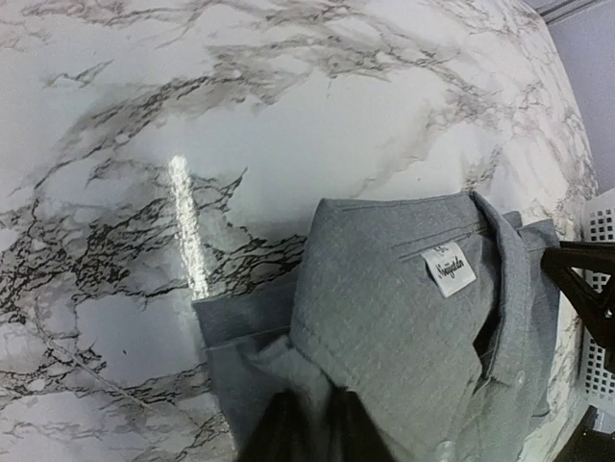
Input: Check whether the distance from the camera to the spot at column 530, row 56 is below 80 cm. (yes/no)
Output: Yes.
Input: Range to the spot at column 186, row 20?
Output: The distance between the lens and the spot at column 186, row 20 is 13.9 cm.
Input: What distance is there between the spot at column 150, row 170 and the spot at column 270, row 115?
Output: Between the spot at column 150, row 170 and the spot at column 270, row 115, the distance is 6.6 cm.
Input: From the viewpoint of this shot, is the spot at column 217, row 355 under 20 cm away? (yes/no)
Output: Yes.
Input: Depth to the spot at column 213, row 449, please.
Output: From the viewpoint of this photo, the spot at column 213, row 449 is 12.9 cm away.
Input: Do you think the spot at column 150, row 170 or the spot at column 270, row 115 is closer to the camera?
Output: Of the two, the spot at column 150, row 170 and the spot at column 270, row 115, the one nearest the camera is the spot at column 150, row 170.
